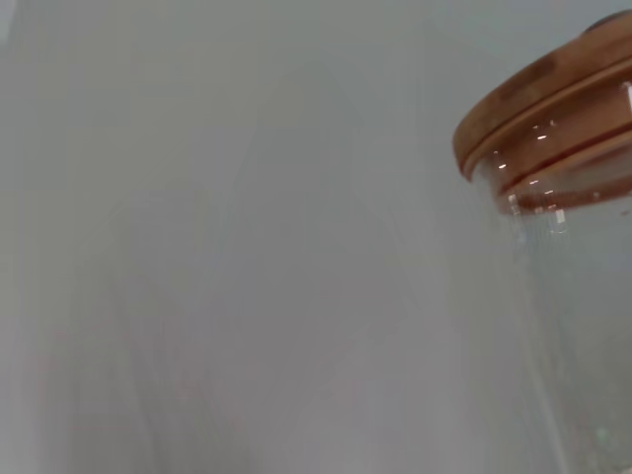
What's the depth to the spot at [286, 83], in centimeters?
About 57.3 centimeters from the camera.
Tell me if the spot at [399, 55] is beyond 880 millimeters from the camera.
No
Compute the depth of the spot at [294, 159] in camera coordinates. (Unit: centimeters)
It's about 57.4 centimeters away.
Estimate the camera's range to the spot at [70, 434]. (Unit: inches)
Maybe 30.7 inches.
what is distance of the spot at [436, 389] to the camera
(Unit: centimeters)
The spot at [436, 389] sits about 51.0 centimeters away.
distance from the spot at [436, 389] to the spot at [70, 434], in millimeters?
About 515 millimeters.
